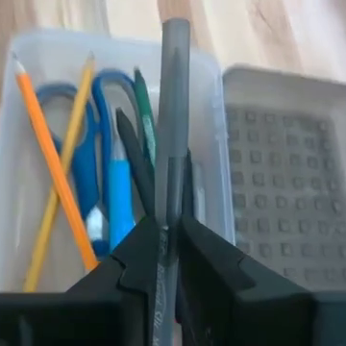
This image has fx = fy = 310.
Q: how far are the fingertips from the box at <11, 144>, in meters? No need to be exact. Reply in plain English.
The box at <11, 144> is located 0.13 m from the end effector's fingertips.

